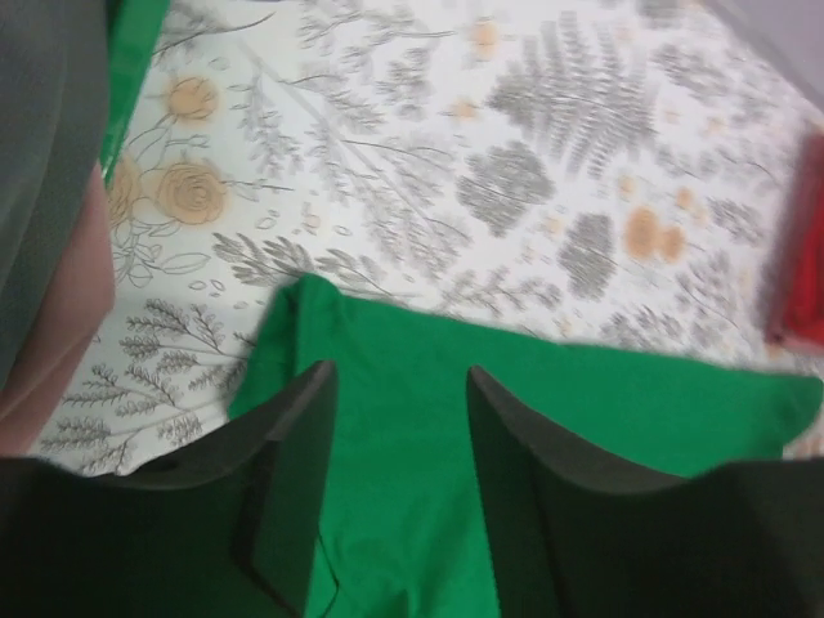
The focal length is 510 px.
Projected onto the approach axis, the distance from the fingertips to the floral cloth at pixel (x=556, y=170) comes to 198 millimeters.
The lateral move that lines the hand up with the floral cloth is 100 millimeters right.
